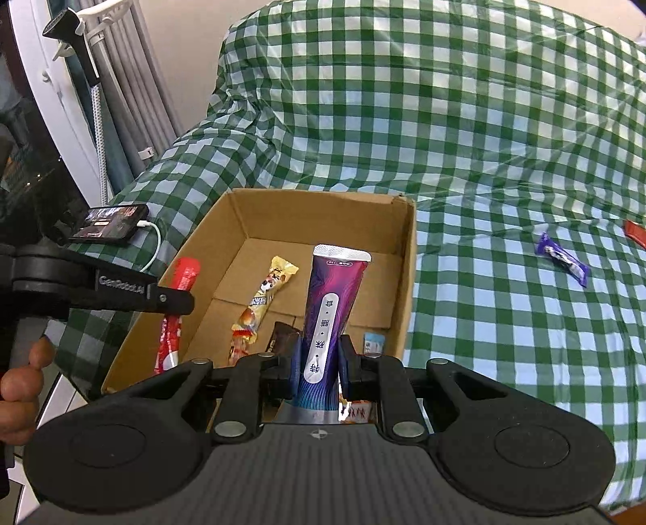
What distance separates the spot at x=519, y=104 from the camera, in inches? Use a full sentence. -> From the lens, the spot at x=519, y=104 is about 17.2 inches away.
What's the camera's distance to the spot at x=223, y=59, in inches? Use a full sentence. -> The depth of the spot at x=223, y=59 is 22.9 inches.
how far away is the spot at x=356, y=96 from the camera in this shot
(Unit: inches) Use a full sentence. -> The camera sees the spot at x=356, y=96 at a depth of 21.8 inches.
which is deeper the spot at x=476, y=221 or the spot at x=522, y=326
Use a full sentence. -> Comparing how far the spot at x=476, y=221 and the spot at x=522, y=326 are from the camera, the farther is the spot at x=476, y=221.
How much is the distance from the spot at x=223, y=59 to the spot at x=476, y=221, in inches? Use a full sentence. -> A string stretched from the spot at x=223, y=59 to the spot at x=476, y=221 would measure 26.7 inches.
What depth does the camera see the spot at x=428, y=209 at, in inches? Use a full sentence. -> Along the camera's viewing axis, the spot at x=428, y=209 is 20.7 inches out.
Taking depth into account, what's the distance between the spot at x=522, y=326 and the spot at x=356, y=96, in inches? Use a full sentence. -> The distance separating the spot at x=522, y=326 and the spot at x=356, y=96 is roughly 20.8 inches.
